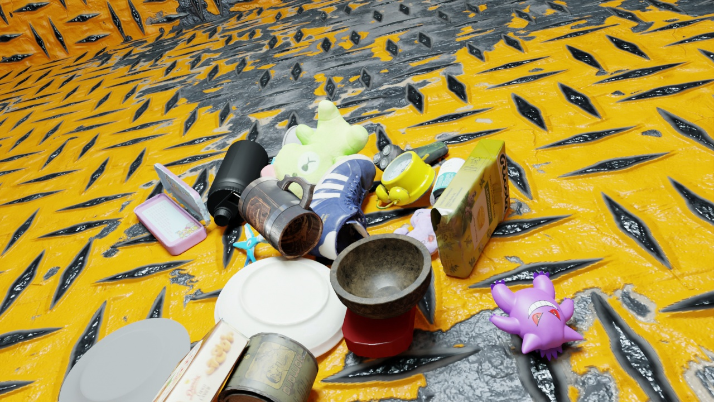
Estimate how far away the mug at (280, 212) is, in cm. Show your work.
Opposite edges: (241, 216), (319, 216)
Real size across the line of sight: about 11.1 cm
Size in pixels = 319 - 241 = 78 px
Focal length: about 510 px
Depth = focal length * real size / size in pixels = 510 * 11.1 / 78 = 72.6 cm
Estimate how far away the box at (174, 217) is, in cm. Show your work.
Opposite edges: (154, 164), (209, 223)
Real size across the line of sight: about 15.0 cm
Size in pixels = sqrt((209 - 154)^2 + (223 - 164)^2) = 81 px
Depth = focal length * real size / size in pixels = 510 * 15.0 / 81 = 94.4 cm
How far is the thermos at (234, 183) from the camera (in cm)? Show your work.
Opposite edges: (254, 141), (216, 224)
Real size across the line of sight: about 17.2 cm
Size in pixels = sqrt((254 - 216)^2 + (224 - 141)^2) = 91 px
Depth = focal length * real size / size in pixels = 510 * 17.2 / 91 = 96.4 cm
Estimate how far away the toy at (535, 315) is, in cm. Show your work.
Opposite edges: (489, 317), (571, 316)
Real size across the line of sight: about 9.2 cm
Size in pixels = sqrt((571 - 489)^2 + (317 - 316)^2) = 82 px
Depth = focal length * real size / size in pixels = 510 * 9.2 / 82 = 57.2 cm
